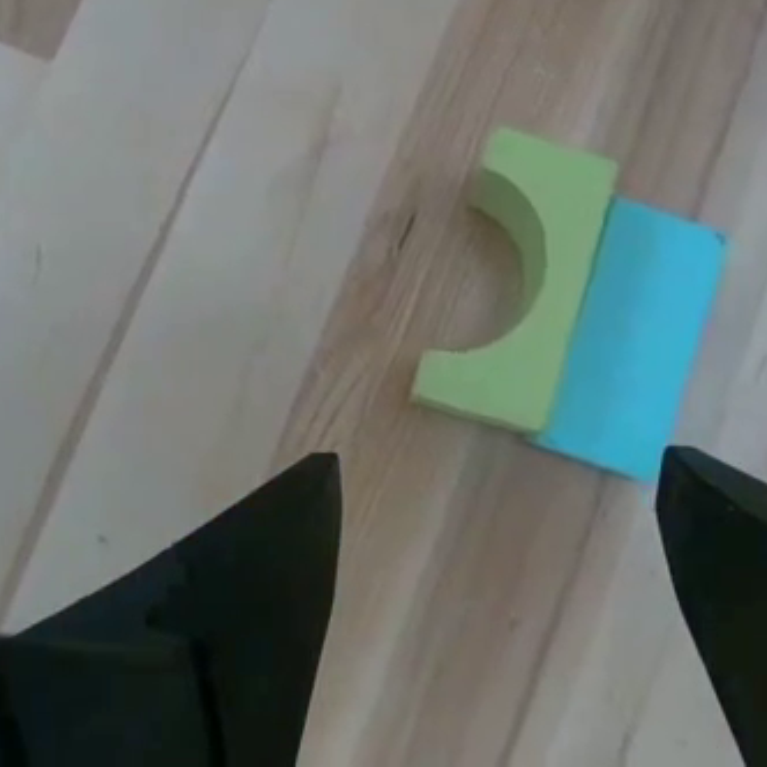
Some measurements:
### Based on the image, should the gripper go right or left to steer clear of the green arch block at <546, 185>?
left

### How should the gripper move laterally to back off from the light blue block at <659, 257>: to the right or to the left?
left

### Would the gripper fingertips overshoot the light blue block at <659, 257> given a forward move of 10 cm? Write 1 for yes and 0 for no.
1

